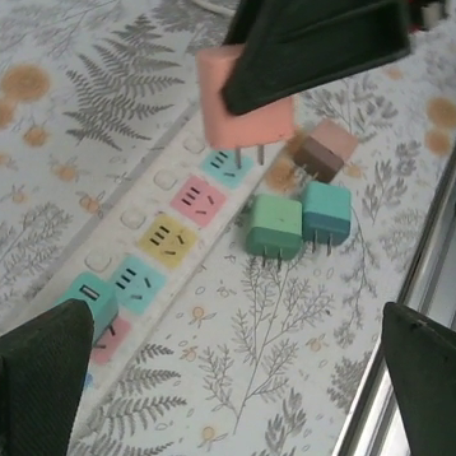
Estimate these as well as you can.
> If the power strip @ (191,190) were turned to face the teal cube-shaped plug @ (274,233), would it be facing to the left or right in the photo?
right
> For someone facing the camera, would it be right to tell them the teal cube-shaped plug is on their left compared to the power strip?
yes
